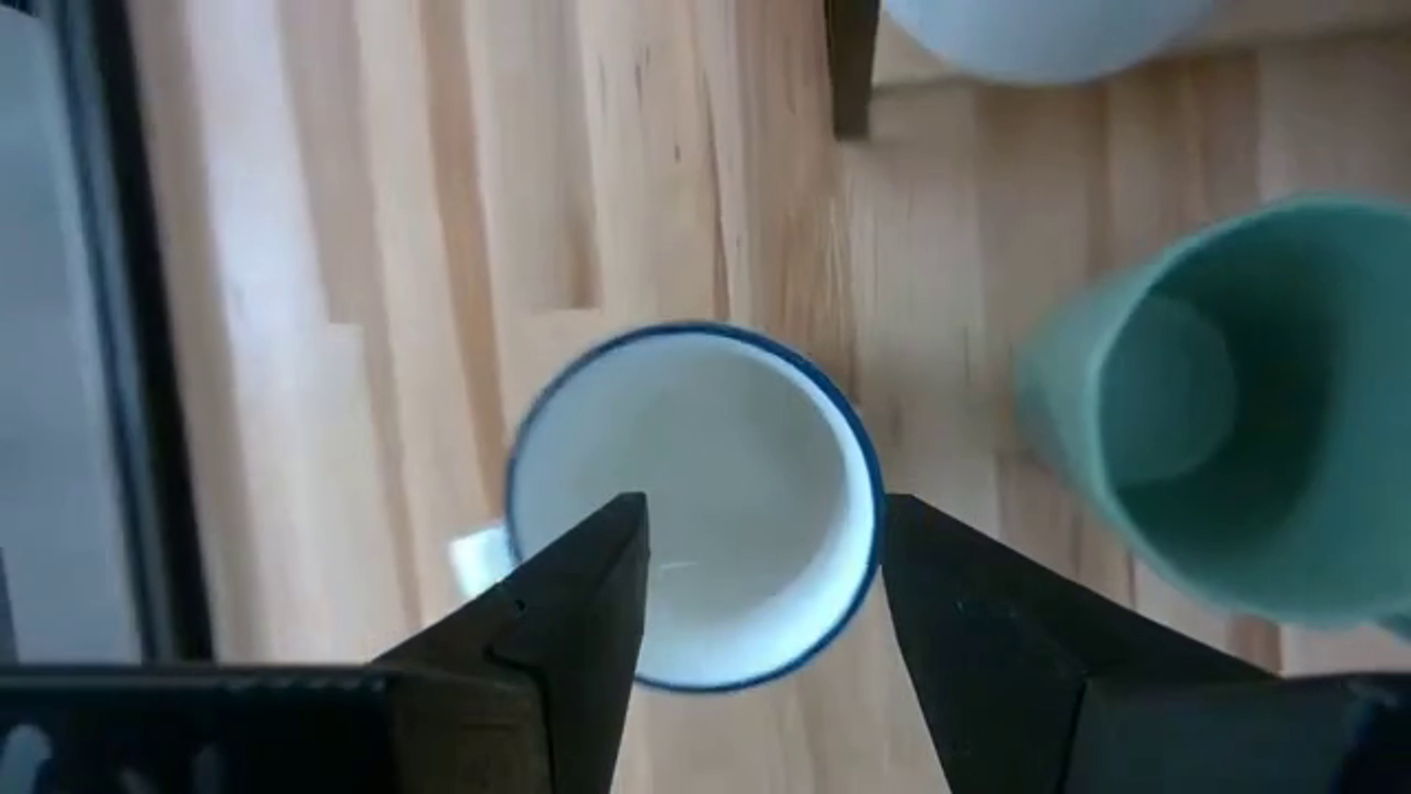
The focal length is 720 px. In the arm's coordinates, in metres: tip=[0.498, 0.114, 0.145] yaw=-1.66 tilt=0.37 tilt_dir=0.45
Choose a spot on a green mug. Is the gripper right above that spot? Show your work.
Green mug: at (1213, 378)
Spot straight below the gripper: (822, 445)
Error right in the image: about 0.124 m
Error up in the image: about 0.023 m
Image right, in the arm's axes = (cos(yaw), sin(yaw)) = (cos(-1.66), sin(-1.66)) = (-0.089, -0.996)
Image up, in the arm's axes = (-sin(yaw), cos(yaw)) = (0.996, -0.089)
Move = error right * image right + error up * image up = 0.124 * (-0.089, -0.996) + 0.023 * (0.996, -0.089) = (0.012, -0.126) m
Goal = tip + move = (0.498, 0.114) + (0.012, -0.126) = (0.510, -0.012) m
Length of the move = sqrt(0.012^2 + (-0.126)^2) = 0.127 m
Lined up (within 0.02 m)? 0.127 >= 0.02, so no
